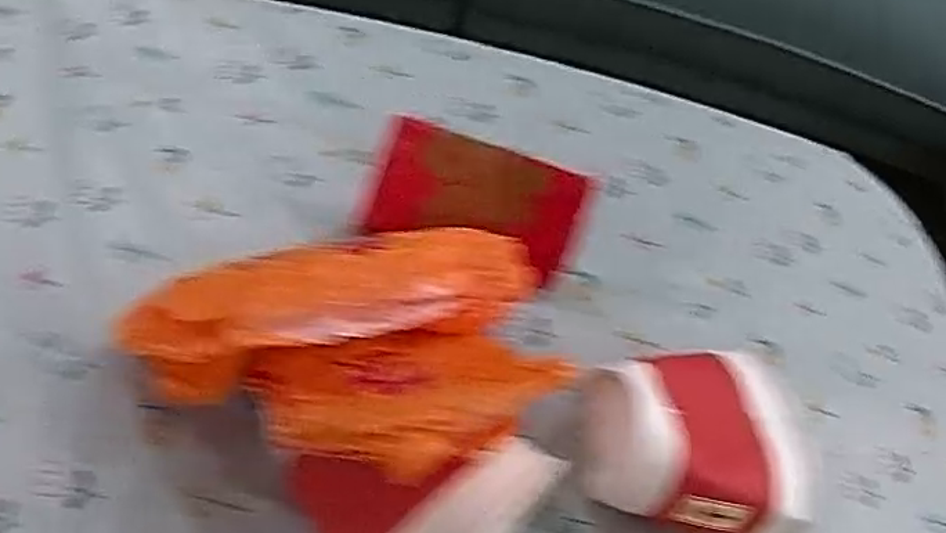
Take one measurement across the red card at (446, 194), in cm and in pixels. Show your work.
True size: about 8.8 cm
Edge pixels: (376, 171), (574, 238)
Size in pixels = sqrt((574 - 376)^2 + (238 - 171)^2) = 209 px
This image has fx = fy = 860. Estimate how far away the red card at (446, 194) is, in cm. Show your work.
Depth = focal length * true size / size in pixels = 860 * 8.8 / 209 = 36.2 cm
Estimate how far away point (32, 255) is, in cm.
32.7
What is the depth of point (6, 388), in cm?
29.2
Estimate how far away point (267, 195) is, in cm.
37.0
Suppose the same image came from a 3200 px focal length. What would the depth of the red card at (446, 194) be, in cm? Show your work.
Depth = focal length * true size / size in pixels = 3200 * 8.8 / 209 = 134.7 cm
